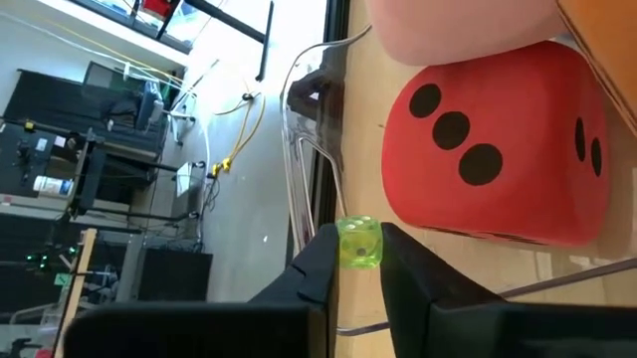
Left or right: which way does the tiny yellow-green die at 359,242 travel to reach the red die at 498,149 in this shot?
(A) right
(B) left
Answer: A
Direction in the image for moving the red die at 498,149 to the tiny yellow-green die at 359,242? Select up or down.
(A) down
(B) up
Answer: A
